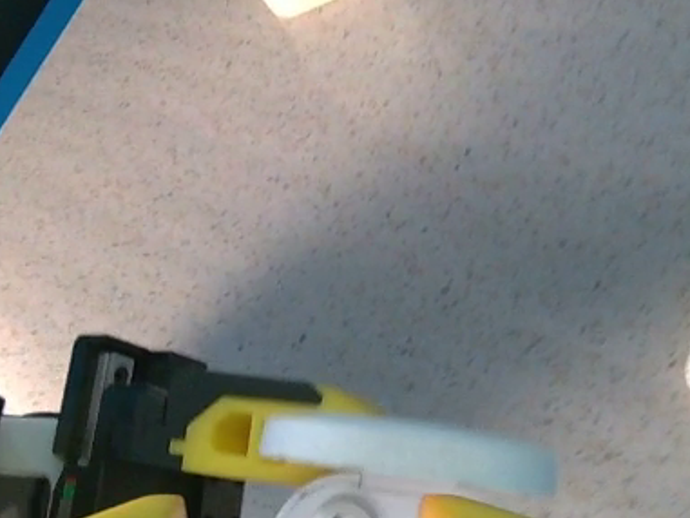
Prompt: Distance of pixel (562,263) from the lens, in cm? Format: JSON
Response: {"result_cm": 36.2}

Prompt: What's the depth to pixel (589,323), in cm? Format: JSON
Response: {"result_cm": 34.5}

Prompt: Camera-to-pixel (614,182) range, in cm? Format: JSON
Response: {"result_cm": 36.8}

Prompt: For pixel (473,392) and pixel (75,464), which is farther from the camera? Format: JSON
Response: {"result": "pixel (473,392)"}

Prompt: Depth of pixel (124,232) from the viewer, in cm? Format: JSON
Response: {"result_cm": 50.0}

